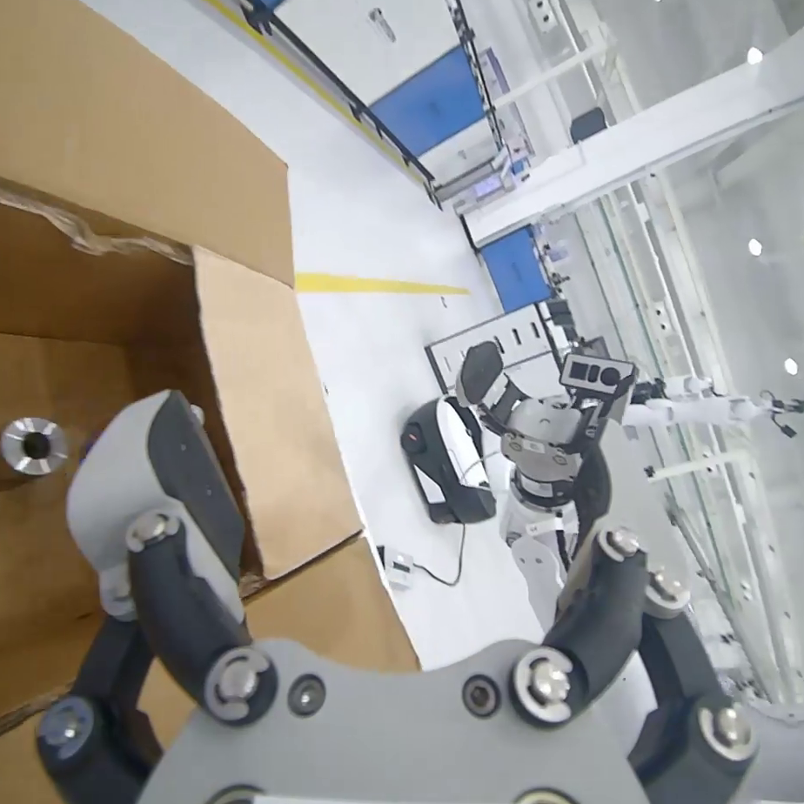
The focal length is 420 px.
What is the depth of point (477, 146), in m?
5.208
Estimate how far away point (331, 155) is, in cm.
281.1
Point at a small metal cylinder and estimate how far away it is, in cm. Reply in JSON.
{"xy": [22, 452], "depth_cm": 24.8}
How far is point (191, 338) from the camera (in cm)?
36.6
